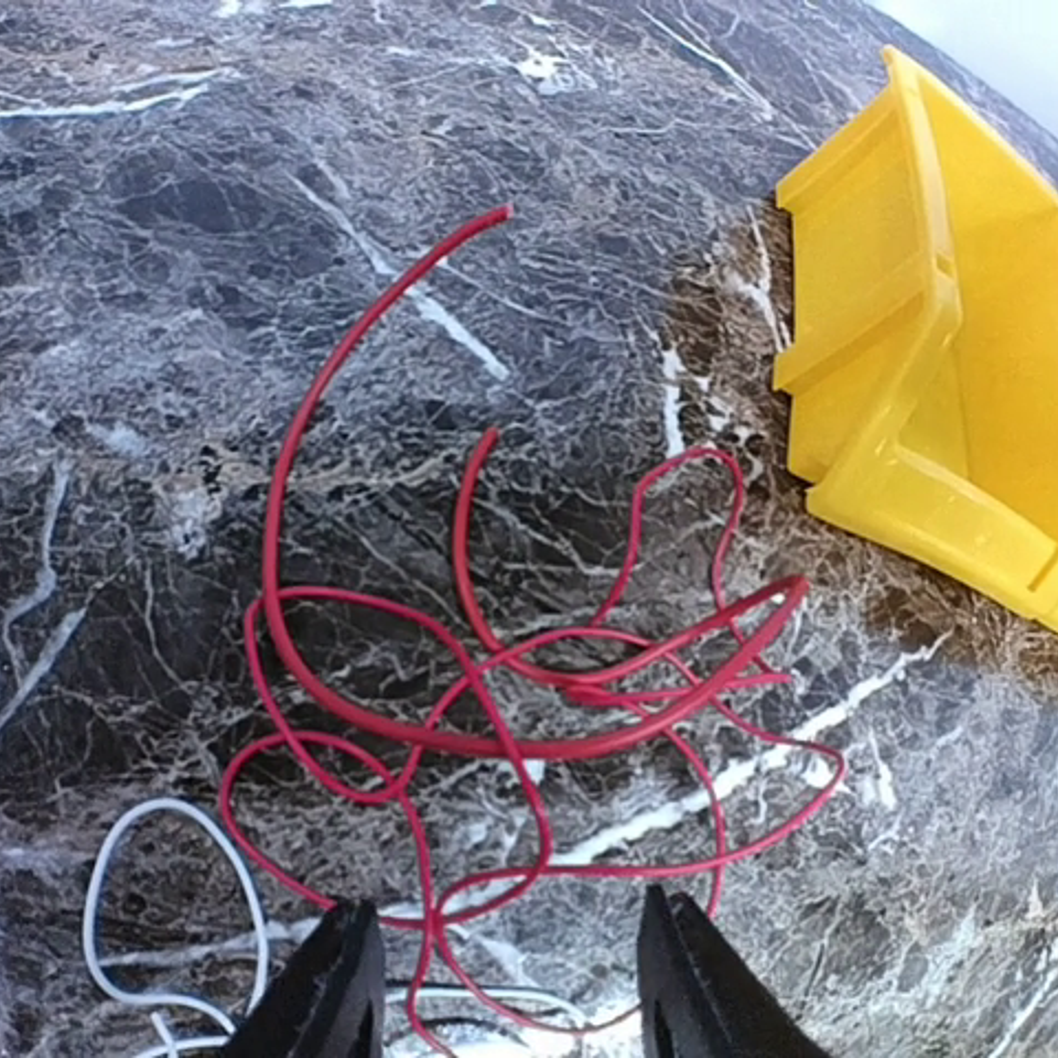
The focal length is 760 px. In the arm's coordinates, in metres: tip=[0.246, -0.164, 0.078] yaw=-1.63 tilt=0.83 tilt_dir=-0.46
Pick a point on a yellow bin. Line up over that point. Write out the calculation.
Yellow bin: at (977, 353)
Going straight down, the gripper lands at: (389, 875)
Gap right in the image ~ 0.242 m
Gap up in the image ~ 0.180 m
Image right, in the arm's axes = (cos(yaw), sin(yaw)) = (cos(-1.63), sin(-1.63)) = (-0.059, -0.998)
Image up, in the arm's axes = (-sin(yaw), cos(yaw)) = (0.998, -0.059)
Move = gap right * image right + gap up * image up = 0.242 * (-0.059, -0.998) + 0.180 * (0.998, -0.059) = (0.165, -0.252) m
Goal = tip + move = (0.246, -0.164) + (0.165, -0.252) = (0.411, -0.416) m
Distance to move = sqrt(0.165**2 + (-0.252)**2) = 0.301 m
Already lined up (within 0.02 m)? 0.301 >= 0.02, so no
